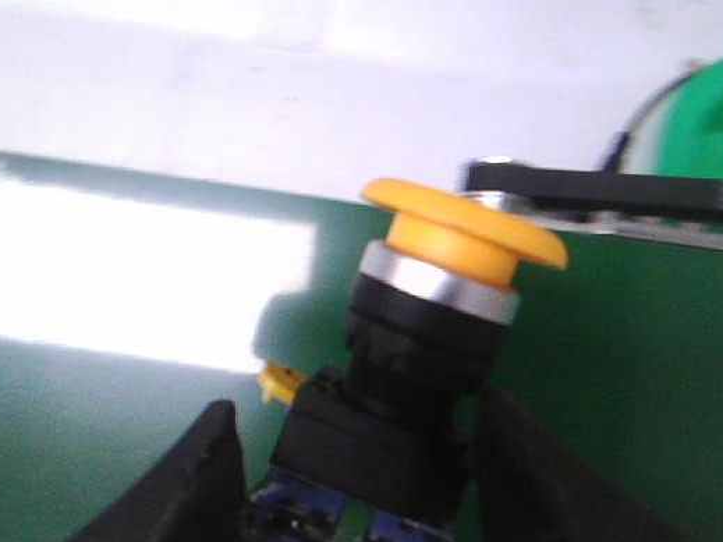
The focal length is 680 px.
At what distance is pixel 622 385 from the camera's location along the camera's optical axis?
213mm

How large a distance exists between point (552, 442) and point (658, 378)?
0.434ft

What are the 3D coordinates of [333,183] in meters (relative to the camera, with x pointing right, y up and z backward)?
(-0.012, 0.036, -0.284)

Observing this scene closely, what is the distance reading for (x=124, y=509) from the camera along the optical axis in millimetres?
84

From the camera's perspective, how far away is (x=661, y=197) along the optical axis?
155mm

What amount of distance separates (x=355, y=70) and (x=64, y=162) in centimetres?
13.1

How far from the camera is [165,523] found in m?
0.079

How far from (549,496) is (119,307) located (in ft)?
0.517

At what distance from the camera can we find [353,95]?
0.290 meters

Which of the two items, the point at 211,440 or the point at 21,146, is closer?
the point at 211,440

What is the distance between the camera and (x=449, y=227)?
0.367 feet

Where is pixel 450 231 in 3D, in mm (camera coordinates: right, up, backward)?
(15, 6, -112)

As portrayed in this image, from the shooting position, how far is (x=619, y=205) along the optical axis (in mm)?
160

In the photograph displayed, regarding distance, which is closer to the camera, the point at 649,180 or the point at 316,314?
the point at 649,180

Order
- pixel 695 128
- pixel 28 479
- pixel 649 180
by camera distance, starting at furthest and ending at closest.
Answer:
pixel 695 128 > pixel 28 479 > pixel 649 180

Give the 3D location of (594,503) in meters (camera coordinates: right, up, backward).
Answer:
(0.027, -0.027, -0.081)

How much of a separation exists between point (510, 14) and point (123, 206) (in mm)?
187

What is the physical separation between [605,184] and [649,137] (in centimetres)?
14.6

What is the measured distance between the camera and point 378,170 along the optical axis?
285mm

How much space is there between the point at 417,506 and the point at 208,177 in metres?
0.205

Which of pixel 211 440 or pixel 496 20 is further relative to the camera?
pixel 496 20

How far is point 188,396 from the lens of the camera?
0.205 m

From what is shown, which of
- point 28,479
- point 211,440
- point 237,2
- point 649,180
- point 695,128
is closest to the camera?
point 211,440
